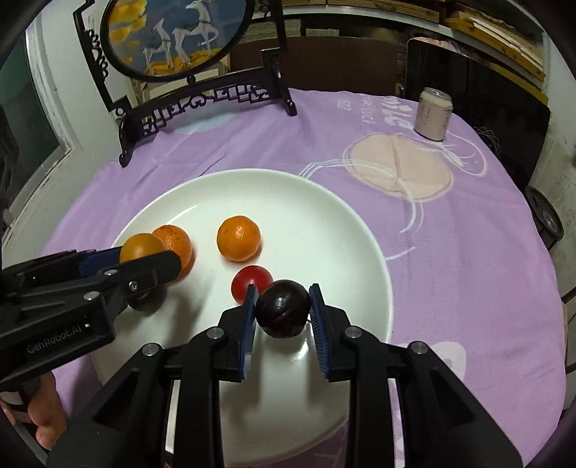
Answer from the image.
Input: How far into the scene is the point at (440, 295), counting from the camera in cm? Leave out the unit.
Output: 15.3
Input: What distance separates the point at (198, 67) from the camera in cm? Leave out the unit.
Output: 31.7
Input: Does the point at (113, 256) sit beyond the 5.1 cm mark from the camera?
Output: yes
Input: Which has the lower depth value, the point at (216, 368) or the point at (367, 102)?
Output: point at (216, 368)
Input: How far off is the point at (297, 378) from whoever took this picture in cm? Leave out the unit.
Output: 12.8
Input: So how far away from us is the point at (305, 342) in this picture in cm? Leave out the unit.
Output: 14.5
